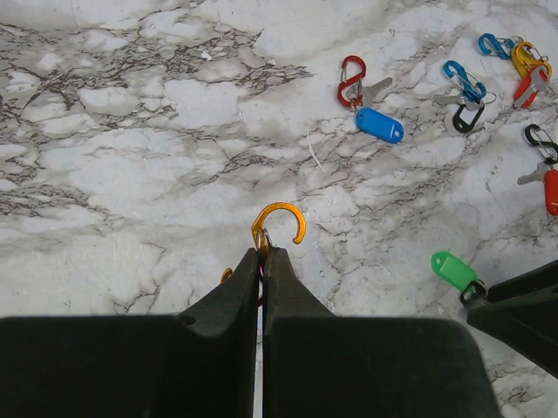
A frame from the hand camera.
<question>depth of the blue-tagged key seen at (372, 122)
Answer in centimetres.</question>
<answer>30 centimetres.</answer>
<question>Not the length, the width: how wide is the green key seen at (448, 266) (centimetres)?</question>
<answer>2 centimetres.</answer>
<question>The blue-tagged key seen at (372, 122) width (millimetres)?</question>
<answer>22 millimetres.</answer>
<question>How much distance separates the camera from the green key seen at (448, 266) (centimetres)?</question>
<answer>30 centimetres.</answer>
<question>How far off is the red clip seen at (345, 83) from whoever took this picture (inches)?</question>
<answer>12 inches.</answer>
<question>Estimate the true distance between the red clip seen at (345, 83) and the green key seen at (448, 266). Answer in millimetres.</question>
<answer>185 millimetres.</answer>
